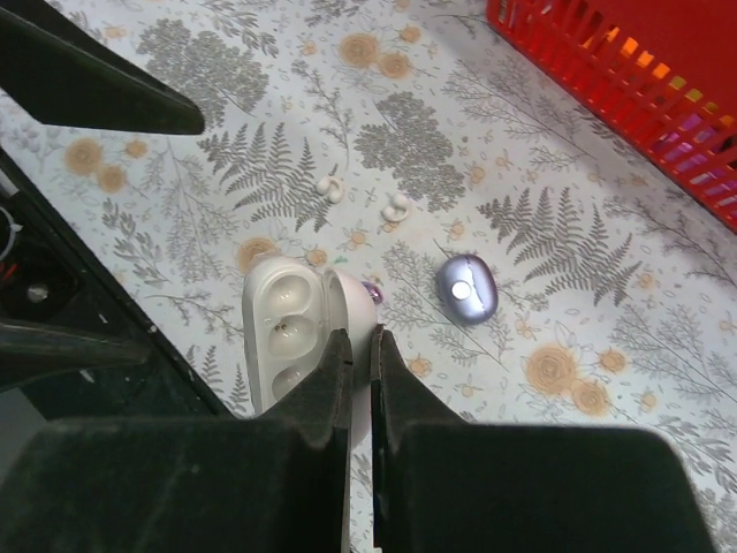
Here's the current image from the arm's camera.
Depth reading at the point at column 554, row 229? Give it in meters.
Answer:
Around 0.424 meters.
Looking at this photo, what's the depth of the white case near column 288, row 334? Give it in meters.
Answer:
Roughly 0.149 meters.
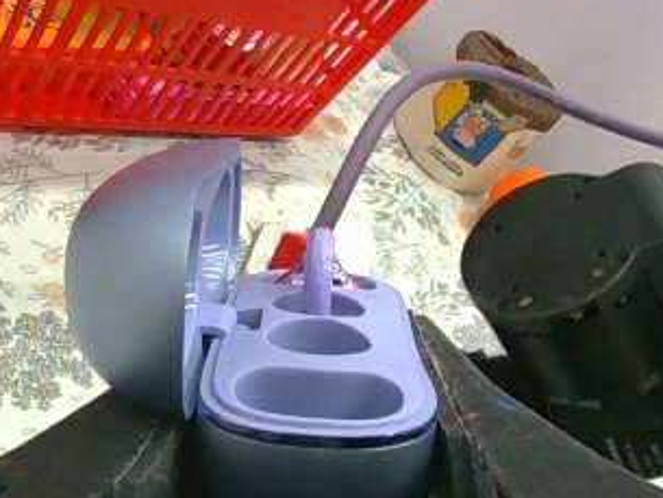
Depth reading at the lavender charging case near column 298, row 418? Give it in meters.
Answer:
Around 0.091 meters.
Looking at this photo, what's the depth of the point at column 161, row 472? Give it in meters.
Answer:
Roughly 0.085 meters.
